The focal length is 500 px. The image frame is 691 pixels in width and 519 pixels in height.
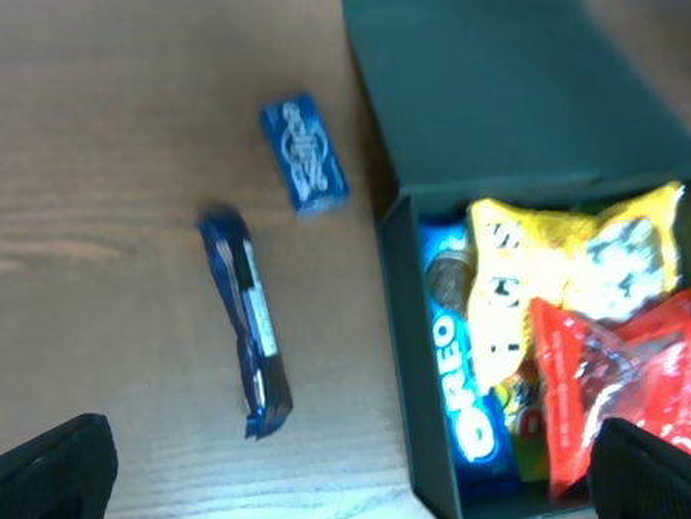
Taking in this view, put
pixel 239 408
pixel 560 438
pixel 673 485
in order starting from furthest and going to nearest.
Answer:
1. pixel 239 408
2. pixel 560 438
3. pixel 673 485

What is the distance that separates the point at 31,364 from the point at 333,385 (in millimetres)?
191

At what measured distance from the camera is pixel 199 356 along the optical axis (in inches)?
12.76

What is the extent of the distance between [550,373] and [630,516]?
0.215m

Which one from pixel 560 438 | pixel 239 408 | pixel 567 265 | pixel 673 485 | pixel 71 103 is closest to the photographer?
pixel 673 485

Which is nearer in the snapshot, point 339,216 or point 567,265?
point 567,265

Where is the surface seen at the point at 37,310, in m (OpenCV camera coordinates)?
(-0.196, 0.032, 0.317)

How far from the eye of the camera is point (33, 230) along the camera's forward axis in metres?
0.325

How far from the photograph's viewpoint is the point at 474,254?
295 mm

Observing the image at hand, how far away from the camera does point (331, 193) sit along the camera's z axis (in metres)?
0.329

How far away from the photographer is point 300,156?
331mm

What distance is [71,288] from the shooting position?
32.2 cm

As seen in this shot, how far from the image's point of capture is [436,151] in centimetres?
29.0

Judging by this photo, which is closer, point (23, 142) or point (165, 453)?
point (165, 453)

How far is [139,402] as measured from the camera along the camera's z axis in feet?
1.033

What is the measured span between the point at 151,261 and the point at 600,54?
35.2 cm

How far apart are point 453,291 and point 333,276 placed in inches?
3.42

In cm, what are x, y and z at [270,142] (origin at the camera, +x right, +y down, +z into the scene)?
(-5.1, -7.8, 33.7)

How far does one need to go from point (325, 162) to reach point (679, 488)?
28.6 cm

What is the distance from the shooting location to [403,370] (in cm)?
32.5

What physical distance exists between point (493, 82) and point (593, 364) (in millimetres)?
191

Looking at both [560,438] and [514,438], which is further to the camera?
[514,438]

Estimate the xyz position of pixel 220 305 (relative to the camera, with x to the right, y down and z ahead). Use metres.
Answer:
(-0.082, 0.031, 0.331)
